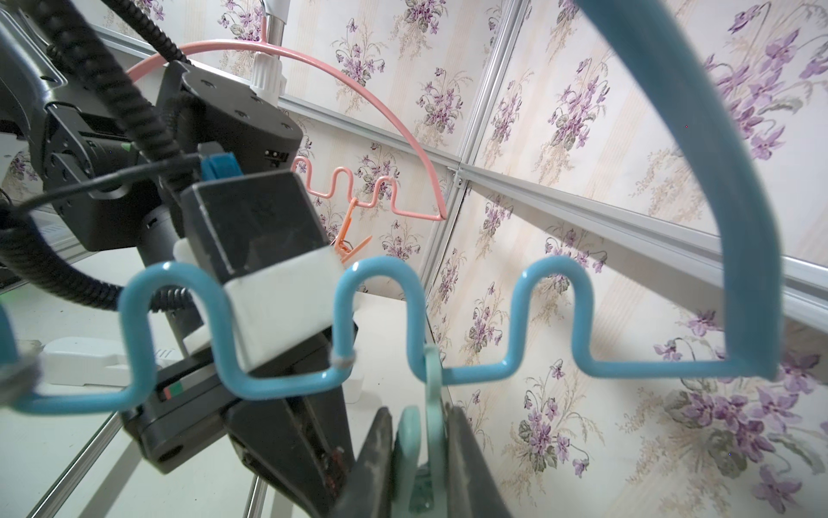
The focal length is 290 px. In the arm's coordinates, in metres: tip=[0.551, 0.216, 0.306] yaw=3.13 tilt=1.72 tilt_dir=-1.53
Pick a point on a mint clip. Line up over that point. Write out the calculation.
Mint clip: pixel (432, 393)
Where the gripper would land: (418, 423)
Offset right in the picture ≈ -0.003 m
Offset up in the picture ≈ -0.010 m, after correcting for the viewing angle (in raw pixels, the point is above the landing spot)
Picture right, in the arm's axes = (cos(yaw), sin(yaw)) = (cos(3.13), sin(3.13)) = (-1.000, 0.012)
Picture up, in the arm's axes = (-sin(yaw), cos(yaw)) = (-0.012, -1.000)
Move = offset right × picture right + offset up × picture up = -0.003 × (-1.000, 0.012) + (-0.010) × (-0.012, -1.000) = (0.003, 0.010) m
Goal = tip + move = (0.551, 0.216) + (0.003, 0.010) = (0.554, 0.226) m
Distance to move = √(0.003² + 0.010²) = 0.010 m
Lined up before the move (within 0.02 m)? 0.010 < 0.02, so yes
